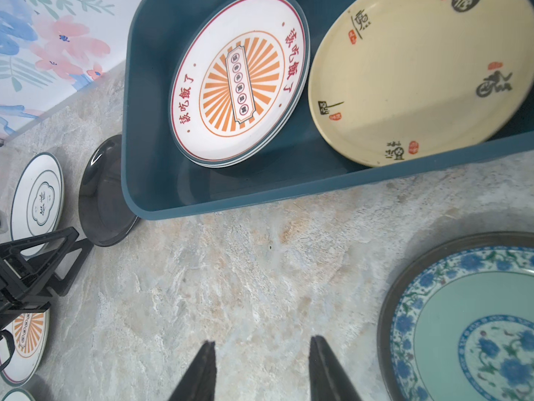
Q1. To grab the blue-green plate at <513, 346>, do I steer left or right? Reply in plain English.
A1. Relative to the end effector, the blue-green plate at <513, 346> falls on the right.

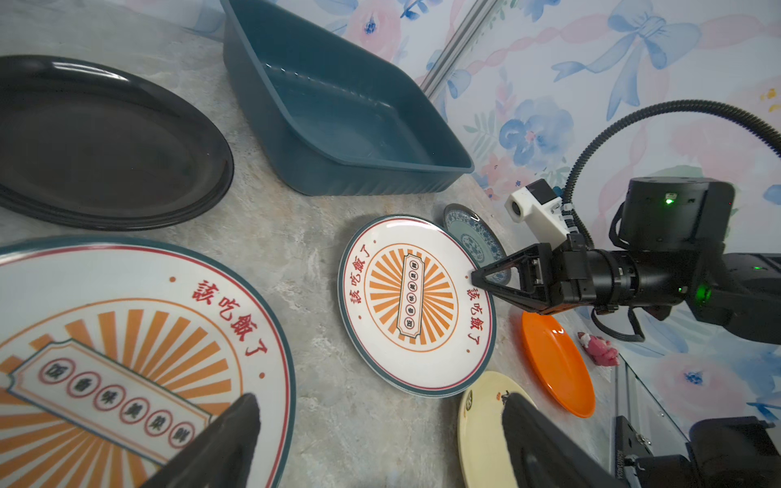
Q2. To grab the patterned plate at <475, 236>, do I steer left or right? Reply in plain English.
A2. Relative to the end effector, the patterned plate at <475, 236> falls on the right.

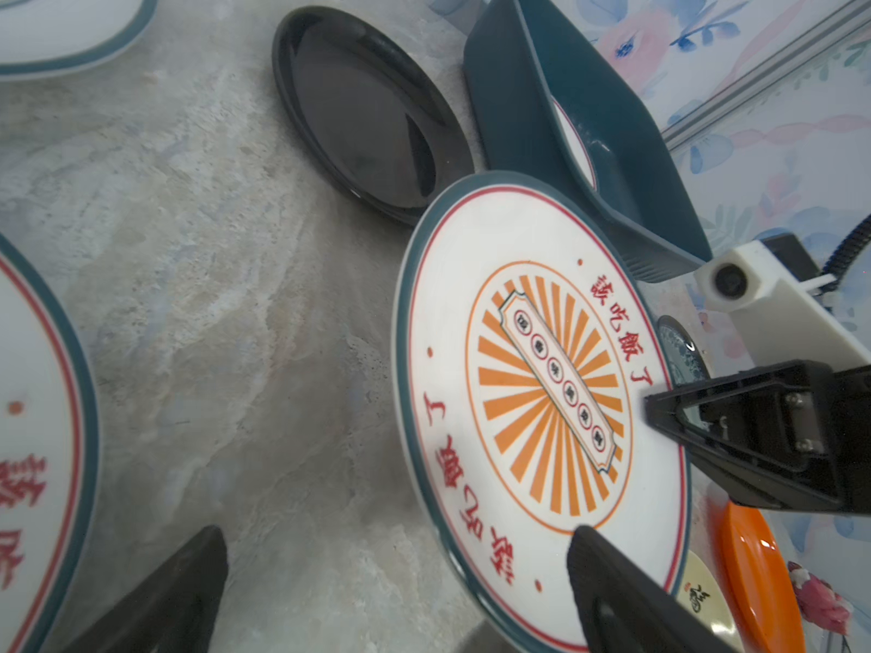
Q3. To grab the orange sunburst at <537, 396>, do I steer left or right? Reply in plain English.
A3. Relative to the end effector, the orange sunburst at <537, 396> falls on the right.

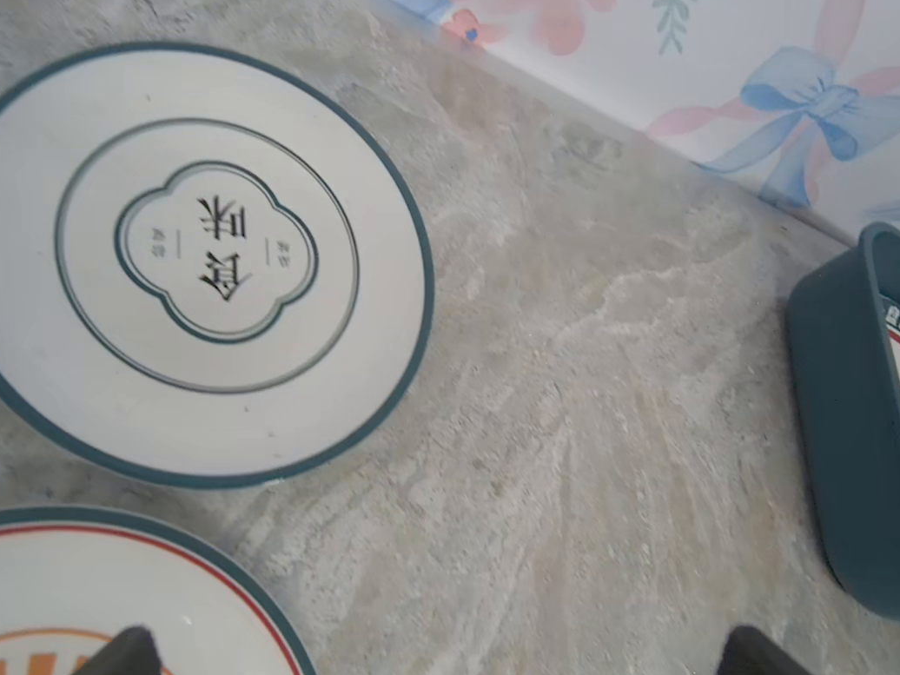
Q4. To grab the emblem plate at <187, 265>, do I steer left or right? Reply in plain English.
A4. Relative to the end effector, the emblem plate at <187, 265> falls on the left.

